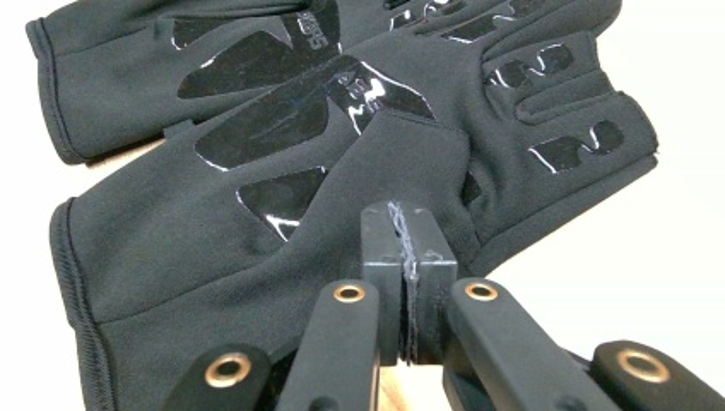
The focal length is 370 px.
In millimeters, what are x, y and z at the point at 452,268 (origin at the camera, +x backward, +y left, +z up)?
(-74, -18, -12)

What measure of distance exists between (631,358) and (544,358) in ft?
0.046

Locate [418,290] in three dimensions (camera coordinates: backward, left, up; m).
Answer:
(-0.074, -0.011, -0.017)

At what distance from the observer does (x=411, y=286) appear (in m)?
0.075

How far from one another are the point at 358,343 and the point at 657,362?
0.141ft

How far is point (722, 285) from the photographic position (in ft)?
0.477

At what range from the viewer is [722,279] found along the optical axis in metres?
0.146

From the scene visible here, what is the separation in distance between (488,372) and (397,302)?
2.4 cm

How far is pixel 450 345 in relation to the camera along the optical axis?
0.071 meters

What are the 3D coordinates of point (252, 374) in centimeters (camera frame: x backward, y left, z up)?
(-5.3, 1.6, -2.4)

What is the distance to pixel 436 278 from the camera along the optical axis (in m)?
0.073

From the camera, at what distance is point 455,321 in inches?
2.52

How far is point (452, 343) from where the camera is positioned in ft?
0.231

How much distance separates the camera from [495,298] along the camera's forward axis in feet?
0.213

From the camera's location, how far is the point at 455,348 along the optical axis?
0.069 metres
